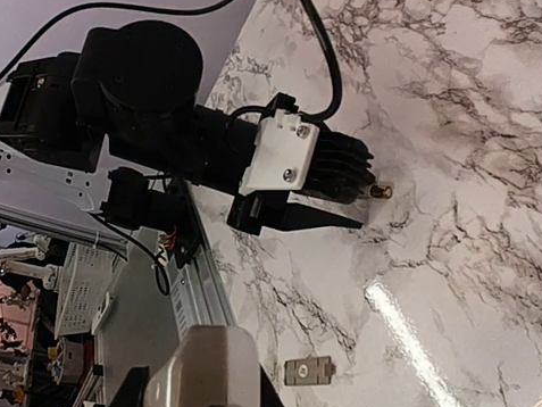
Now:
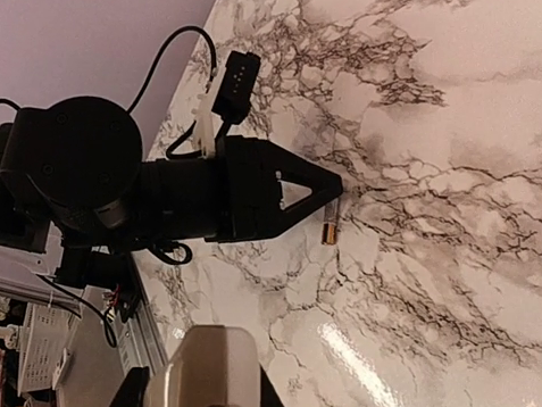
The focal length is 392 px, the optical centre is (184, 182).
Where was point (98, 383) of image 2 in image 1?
[144, 332]
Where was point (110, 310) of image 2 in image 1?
[163, 254]
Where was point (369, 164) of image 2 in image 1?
[495, 106]
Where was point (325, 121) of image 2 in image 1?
[438, 55]
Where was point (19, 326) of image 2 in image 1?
[59, 267]
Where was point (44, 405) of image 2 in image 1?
[77, 346]
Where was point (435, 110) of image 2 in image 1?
out of view
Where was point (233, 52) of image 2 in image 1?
moved
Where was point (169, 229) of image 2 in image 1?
moved
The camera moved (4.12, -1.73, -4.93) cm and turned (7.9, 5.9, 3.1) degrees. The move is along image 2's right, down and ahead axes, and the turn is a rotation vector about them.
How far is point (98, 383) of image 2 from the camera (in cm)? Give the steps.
Same point in image 1: (144, 332)
Lens distortion: too large to triangulate
Depth by eye ≈ 66.1 cm
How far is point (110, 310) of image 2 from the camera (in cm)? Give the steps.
Same point in image 1: (163, 254)
Lens distortion: too large to triangulate
Depth by eye ≈ 70.1 cm
